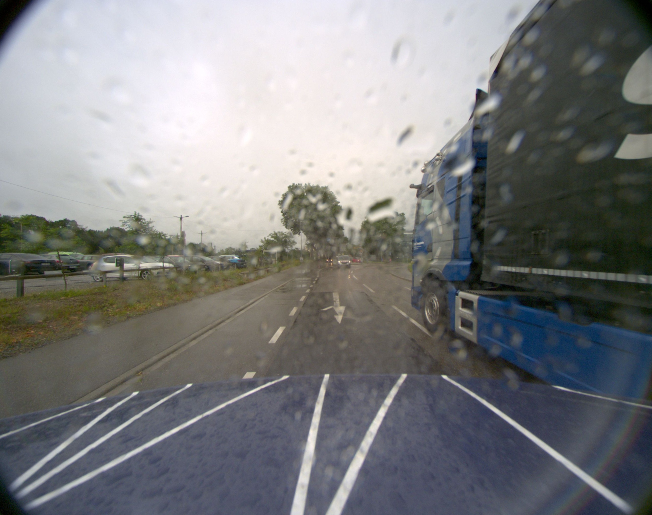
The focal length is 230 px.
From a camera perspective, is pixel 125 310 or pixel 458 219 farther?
pixel 125 310

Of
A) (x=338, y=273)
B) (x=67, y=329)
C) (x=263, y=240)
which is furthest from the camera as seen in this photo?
(x=263, y=240)

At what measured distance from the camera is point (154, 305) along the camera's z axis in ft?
23.1

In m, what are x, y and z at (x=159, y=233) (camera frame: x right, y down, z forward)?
(-8.10, -1.26, 11.06)

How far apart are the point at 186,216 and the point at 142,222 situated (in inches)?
1343

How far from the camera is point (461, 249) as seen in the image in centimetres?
350

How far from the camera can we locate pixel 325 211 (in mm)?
66303

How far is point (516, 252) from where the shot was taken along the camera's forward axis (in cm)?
282

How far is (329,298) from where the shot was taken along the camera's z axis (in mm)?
9411

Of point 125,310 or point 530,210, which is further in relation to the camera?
point 125,310

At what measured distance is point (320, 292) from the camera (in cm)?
1087

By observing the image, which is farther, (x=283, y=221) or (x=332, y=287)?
(x=283, y=221)

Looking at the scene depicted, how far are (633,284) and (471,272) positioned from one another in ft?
5.71

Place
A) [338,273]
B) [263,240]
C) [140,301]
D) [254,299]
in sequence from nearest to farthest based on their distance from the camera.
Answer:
1. [140,301]
2. [254,299]
3. [338,273]
4. [263,240]

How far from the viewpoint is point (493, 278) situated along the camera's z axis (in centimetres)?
280

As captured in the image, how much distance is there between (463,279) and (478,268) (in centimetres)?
32

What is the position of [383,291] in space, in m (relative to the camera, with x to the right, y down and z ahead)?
(2.56, 1.40, 10.38)

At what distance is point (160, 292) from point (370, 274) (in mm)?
13862

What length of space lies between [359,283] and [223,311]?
293 inches

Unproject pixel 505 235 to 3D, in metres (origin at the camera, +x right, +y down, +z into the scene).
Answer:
(2.07, -0.29, 2.65)

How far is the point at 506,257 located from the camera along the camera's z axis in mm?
2612

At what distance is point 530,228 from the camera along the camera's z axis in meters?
2.30

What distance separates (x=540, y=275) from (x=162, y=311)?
8.36 m
